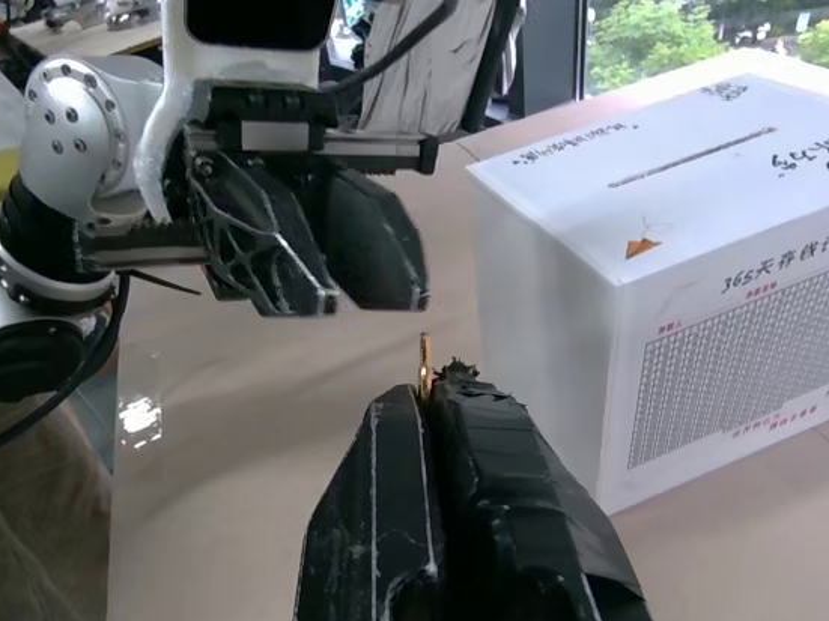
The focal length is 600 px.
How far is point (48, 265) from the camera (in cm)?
29.3
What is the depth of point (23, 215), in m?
0.28
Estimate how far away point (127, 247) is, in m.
0.17
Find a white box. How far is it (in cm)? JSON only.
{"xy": [667, 361], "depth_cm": 24.0}
